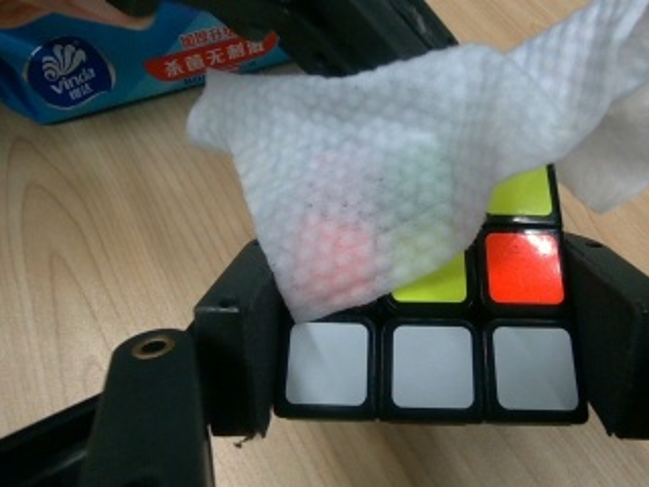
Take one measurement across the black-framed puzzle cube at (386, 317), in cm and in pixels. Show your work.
Physical size ≈ 5.6 cm
Edge pixels: (282, 332), (569, 293)
Size in the image = √((569 - 282)² + (332 - 293)²) = 290 px
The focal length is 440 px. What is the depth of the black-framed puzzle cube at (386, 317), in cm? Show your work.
Distance = focal length · physical size / size in the image = 440 · 5.6 / 290 = 8.5 cm
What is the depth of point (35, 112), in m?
0.197
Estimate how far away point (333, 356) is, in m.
0.082
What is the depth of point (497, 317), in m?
0.085
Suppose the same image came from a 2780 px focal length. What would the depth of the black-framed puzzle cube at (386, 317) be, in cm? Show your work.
Distance = focal length · physical size / size in the image = 2780 · 5.6 / 290 = 53.7 cm
